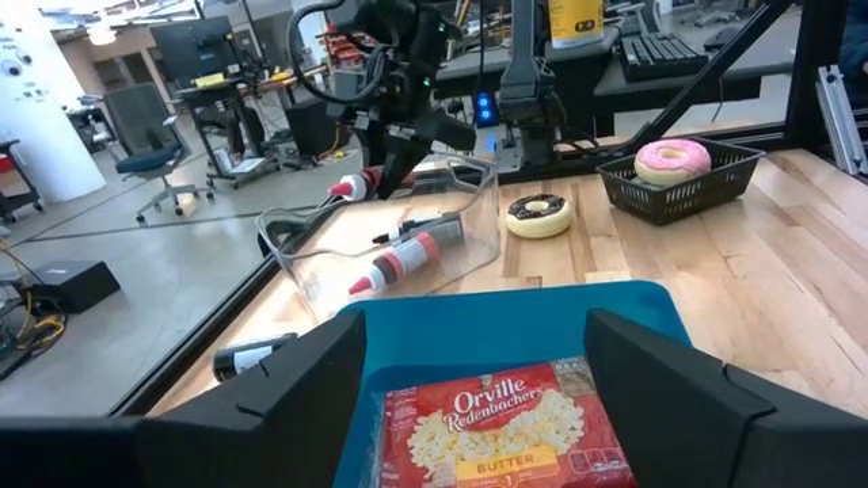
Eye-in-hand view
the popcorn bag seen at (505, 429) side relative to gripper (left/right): right
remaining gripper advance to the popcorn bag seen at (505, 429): 5.3 in
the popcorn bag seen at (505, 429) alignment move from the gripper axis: right by 1.3 in, then down by 6.2 in
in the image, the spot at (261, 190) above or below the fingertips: above
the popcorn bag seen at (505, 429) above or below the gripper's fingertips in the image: below
